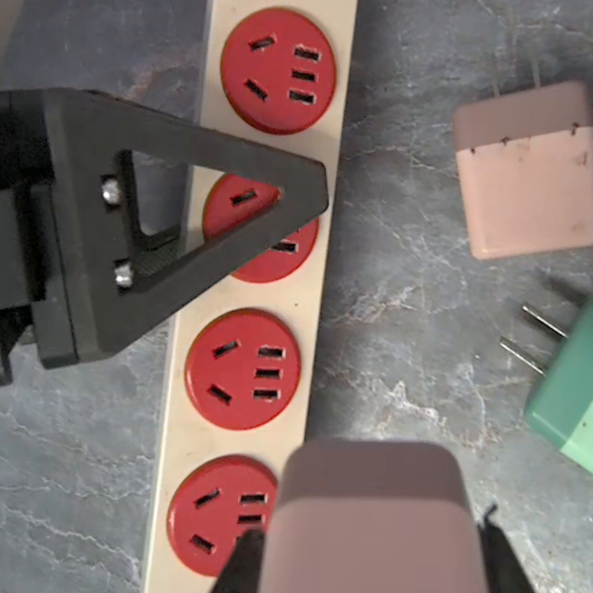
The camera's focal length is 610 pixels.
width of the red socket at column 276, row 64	3.5 centimeters
